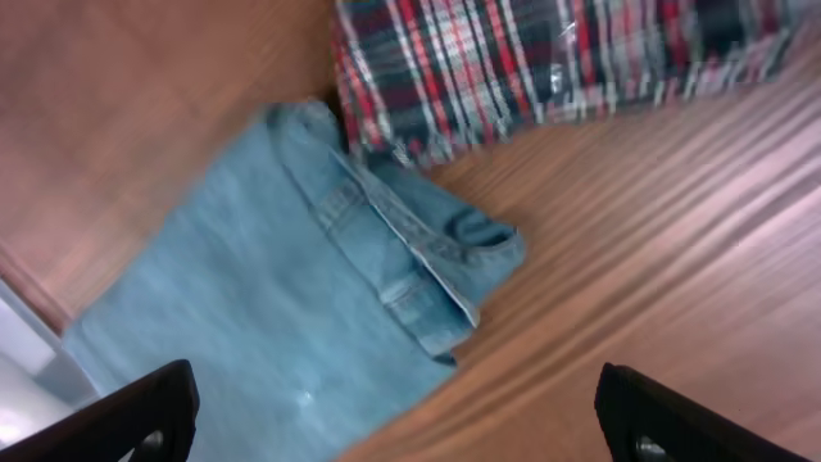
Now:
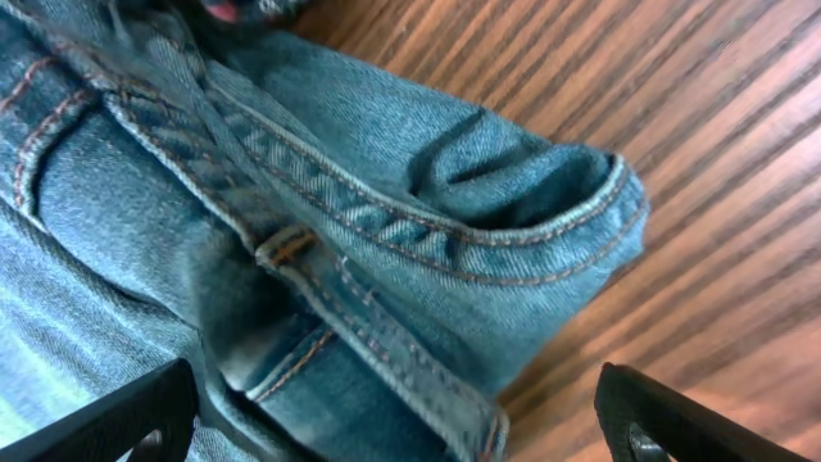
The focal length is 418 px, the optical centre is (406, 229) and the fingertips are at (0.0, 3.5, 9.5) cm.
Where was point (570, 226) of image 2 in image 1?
[502, 251]
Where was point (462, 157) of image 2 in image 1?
[466, 224]
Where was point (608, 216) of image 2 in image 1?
[513, 247]
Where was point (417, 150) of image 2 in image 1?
[449, 219]
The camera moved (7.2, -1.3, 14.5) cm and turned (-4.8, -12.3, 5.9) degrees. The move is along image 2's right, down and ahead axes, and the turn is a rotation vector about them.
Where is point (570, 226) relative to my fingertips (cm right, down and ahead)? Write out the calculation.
In image 1: (502, 251)
Lens distortion: small, but there's too little parallax to triangulate reliably
Estimated depth ≈ 8.1 cm
Right of the camera = (x - centre x) · depth / focal length = (570 - 406) · 8.1 / 418 = 3.2 cm
Down from the camera = (y - centre y) · depth / focal length = (226 - 229) · 8.1 / 418 = -0.1 cm
Offset = (right, down, depth) - fingertips = (3.2, -0.1, 8.1) - (0.0, 3.5, 9.5) = (3.2, -3.6, -1.4) cm
Between the fingers? no
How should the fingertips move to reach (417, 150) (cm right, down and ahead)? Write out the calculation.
In image 1: (449, 219)
Lens distortion: small
Without the rotation = (449, 219) rotated by (4.8, 12.3, -5.9) degrees = (540, 173)
Disparity in x = 540 - 417 = 123 px
Pixels from centre = 540 - 406 = 134 px
Depth = (focal length · move right - pixels from centre · move ahead) / disparity = (418 · 7.2 - 134 · 14.5) / 123 = (3009.6 - 1943) / 123 = 1066.6 / 123 = 8.7 cm
Right of the camera = (x - centre x) · depth / focal length = (417 - 406) · 8.7 / 418 = 0.2 cm
Down from the camera = (y - centre y) · depth / focal length = (150 - 229) · 8.7 / 418 = -1.6 cm
Offset = (right, down, depth) - fingertips = (0.2, -1.6, 8.7) - (0.0, 3.5, 9.5) = (0.2, -5.1, -0.8) cm
Between the fingers? no
